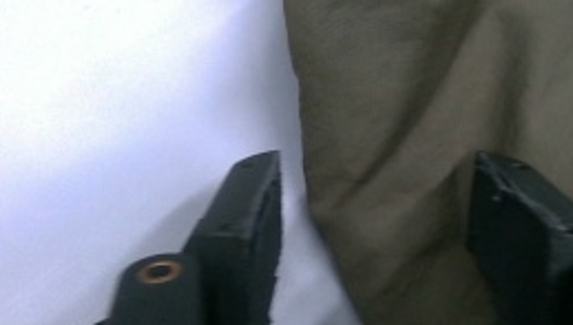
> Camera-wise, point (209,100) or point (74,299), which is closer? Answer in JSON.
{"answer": "point (74,299)"}
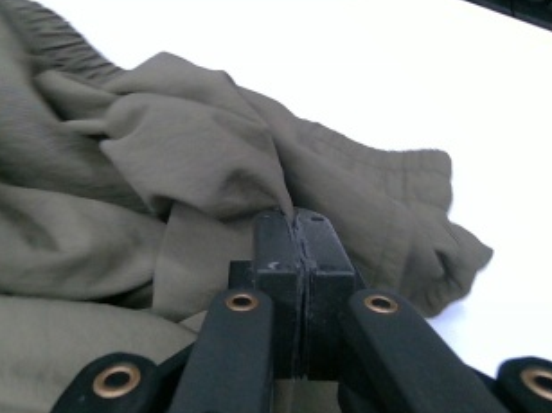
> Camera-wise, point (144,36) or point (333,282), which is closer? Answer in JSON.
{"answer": "point (333,282)"}
